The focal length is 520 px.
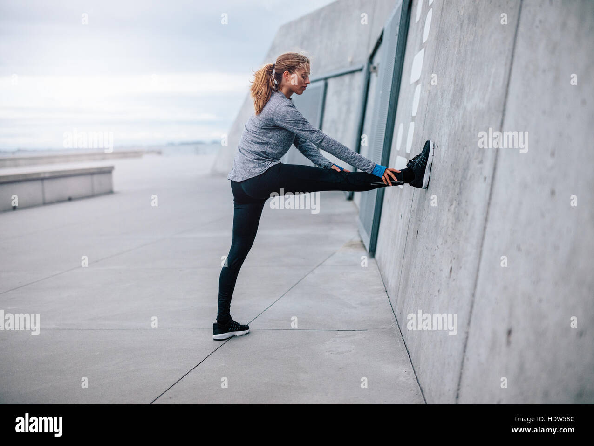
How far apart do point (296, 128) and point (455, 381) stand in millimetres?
1980

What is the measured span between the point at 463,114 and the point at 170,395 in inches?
91.1

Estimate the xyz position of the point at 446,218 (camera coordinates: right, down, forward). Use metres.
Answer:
(0.83, -0.02, 2.92)

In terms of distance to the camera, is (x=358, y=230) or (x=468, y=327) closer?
(x=468, y=327)

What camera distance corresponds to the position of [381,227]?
6.20 meters

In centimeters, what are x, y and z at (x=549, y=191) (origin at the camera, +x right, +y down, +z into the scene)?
(106, -13, 220)

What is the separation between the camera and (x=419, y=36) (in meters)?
5.06

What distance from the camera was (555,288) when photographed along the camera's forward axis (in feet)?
7.21

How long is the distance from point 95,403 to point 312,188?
1985 millimetres

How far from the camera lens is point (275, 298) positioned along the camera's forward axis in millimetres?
5027

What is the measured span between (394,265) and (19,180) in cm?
1150

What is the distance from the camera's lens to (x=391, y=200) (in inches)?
218

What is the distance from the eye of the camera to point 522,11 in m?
2.23

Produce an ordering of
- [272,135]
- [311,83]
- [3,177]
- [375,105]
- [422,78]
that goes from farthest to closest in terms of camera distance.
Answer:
1. [311,83]
2. [3,177]
3. [375,105]
4. [422,78]
5. [272,135]

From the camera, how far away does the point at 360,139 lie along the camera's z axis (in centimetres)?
1309

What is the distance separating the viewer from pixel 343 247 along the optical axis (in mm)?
7292

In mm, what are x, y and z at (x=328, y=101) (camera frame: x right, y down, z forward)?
(985, -3818, 16504)

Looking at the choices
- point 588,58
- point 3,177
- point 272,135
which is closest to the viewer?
point 588,58

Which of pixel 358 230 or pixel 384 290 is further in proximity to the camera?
pixel 358 230

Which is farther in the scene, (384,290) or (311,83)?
(311,83)

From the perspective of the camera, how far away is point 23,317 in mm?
4693

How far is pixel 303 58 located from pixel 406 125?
1822 mm

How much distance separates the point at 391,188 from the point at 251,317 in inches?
84.7
